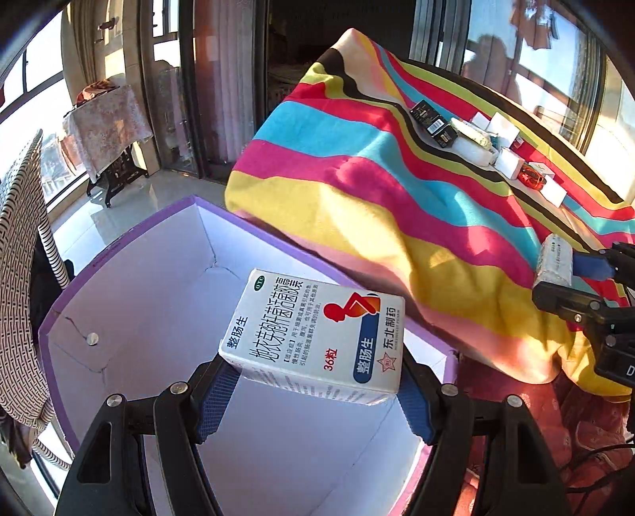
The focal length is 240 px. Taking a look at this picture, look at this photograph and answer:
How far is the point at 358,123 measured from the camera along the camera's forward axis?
7.98 inches

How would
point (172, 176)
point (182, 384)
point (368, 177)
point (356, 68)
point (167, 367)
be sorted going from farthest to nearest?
point (172, 176)
point (356, 68)
point (167, 367)
point (368, 177)
point (182, 384)

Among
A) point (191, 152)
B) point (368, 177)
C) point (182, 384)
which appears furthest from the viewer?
point (191, 152)

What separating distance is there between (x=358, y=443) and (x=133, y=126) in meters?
1.734

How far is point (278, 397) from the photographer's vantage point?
21.4 centimetres

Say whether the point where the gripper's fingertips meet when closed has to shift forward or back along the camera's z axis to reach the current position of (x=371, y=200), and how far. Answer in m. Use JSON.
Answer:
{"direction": "forward", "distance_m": 0.026}

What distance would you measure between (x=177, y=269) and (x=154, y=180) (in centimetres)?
150.5

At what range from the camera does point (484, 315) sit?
0.127m

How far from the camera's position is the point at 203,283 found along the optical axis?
29.3cm

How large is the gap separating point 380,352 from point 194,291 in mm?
268

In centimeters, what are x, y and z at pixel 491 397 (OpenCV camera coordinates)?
(14.2, 9.9, 14.0)

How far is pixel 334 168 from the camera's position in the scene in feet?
0.565

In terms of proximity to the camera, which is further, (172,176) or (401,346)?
(172,176)

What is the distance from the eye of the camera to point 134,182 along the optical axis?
129.4cm

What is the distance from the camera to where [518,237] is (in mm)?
173

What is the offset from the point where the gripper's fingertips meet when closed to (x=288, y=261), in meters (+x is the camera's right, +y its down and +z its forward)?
(-0.021, -0.046, 0.074)

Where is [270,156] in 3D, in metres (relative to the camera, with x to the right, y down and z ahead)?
(-0.038, -0.104, 0.197)

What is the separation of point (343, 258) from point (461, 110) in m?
0.530

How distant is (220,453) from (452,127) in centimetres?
49.7

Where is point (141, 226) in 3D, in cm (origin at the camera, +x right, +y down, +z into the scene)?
(-17.9, -5.0, 20.6)

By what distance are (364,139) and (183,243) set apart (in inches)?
8.82

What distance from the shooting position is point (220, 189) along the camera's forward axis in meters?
1.211

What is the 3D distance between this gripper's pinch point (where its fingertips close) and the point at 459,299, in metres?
0.094

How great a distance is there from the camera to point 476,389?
154mm

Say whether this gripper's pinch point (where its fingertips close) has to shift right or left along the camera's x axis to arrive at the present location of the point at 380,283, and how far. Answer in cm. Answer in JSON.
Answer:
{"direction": "right", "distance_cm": 4.6}

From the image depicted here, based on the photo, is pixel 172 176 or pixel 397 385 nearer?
pixel 397 385

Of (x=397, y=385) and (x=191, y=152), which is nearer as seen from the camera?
(x=397, y=385)
